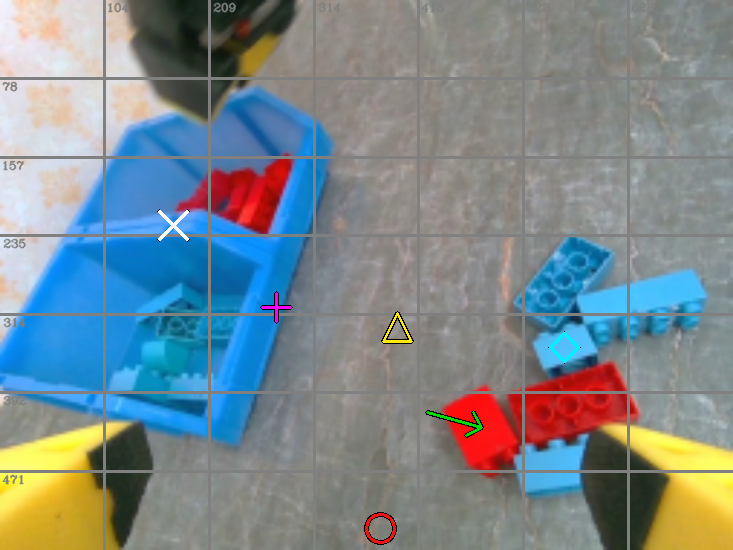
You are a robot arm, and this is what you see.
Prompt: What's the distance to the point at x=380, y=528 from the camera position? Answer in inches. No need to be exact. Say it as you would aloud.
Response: twelve inches

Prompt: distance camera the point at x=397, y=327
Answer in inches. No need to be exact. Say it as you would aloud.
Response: fourteen inches

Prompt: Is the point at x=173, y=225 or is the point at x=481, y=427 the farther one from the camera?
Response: the point at x=173, y=225

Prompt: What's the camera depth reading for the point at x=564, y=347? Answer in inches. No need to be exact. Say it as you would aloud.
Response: ten inches

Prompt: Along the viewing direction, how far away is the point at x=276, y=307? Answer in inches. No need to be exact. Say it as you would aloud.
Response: fifteen inches

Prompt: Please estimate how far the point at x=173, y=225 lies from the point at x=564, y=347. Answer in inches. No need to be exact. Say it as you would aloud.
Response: twelve inches

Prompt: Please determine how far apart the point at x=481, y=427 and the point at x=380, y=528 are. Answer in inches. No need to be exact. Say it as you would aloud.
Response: four inches

